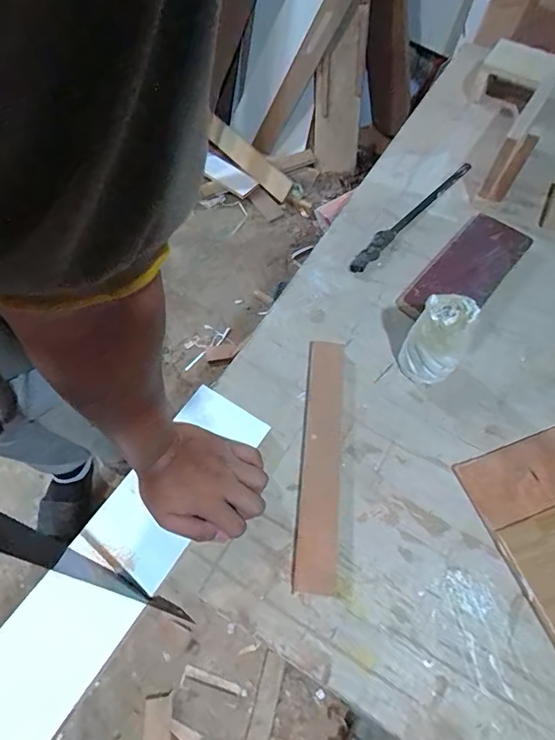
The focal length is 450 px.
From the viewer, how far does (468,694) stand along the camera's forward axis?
1.305 ft

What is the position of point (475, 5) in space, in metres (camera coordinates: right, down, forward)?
(0.689, -1.271, 1.564)

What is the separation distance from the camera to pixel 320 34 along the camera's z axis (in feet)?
5.65

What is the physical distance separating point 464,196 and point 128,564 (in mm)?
716

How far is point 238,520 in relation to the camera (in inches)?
17.14

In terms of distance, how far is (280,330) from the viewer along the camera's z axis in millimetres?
586

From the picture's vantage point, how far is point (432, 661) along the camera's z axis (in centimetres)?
40.9

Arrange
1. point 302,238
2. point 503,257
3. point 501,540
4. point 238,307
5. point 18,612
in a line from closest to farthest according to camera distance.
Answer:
point 18,612 → point 501,540 → point 503,257 → point 238,307 → point 302,238

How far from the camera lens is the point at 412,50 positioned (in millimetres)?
1860

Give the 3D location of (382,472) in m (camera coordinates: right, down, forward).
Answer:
(0.114, 0.112, 0.491)

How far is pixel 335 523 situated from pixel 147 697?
79.2 centimetres

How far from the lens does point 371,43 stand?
183.4 centimetres

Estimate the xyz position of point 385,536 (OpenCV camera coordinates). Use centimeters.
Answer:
(11.1, 17.0, 46.1)

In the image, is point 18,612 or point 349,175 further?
point 349,175

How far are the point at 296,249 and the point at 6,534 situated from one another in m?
1.28

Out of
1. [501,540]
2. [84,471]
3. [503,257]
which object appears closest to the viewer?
[501,540]

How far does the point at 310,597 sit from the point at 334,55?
1.96 meters

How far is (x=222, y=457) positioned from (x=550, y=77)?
816 millimetres

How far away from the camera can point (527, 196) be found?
759 millimetres

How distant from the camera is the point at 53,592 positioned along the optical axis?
0.41 metres

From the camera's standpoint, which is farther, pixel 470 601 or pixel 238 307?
pixel 238 307

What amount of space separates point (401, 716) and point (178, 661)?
30.11 inches

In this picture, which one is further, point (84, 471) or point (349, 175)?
point (349, 175)
